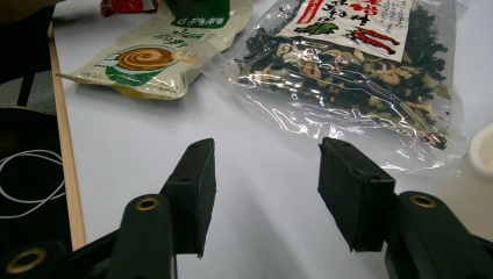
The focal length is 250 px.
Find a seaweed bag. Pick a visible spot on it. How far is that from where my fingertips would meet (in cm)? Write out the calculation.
Where the fingertips would meet: at (266, 154), depth ≈ 11.2 cm
Seaweed bag: at (340, 68), depth ≈ 18.1 cm
Forward = object depth − fingertip depth = 18.1 − 11.2 = 6.9 cm
Right of the fingertips ≈ 5.9 cm
Down from the fingertips ≈ -5.8 cm
Straight-line distance = √(forward² + right² + down²) = √(6.9² + 5.9² + (-5.8)²) = 10.8 cm
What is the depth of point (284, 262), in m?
0.126
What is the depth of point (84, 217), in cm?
15.0
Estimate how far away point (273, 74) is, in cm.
18.8
